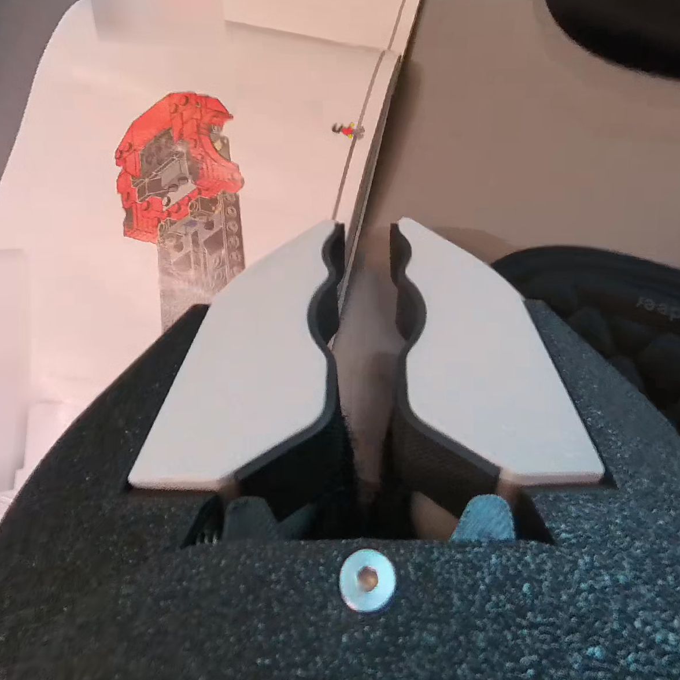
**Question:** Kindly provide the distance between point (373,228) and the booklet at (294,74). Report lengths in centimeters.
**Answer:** 6.3 centimeters

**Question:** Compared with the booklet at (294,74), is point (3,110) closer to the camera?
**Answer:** No

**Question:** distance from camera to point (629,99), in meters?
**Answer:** 0.151 meters

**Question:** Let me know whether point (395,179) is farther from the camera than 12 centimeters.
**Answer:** Yes

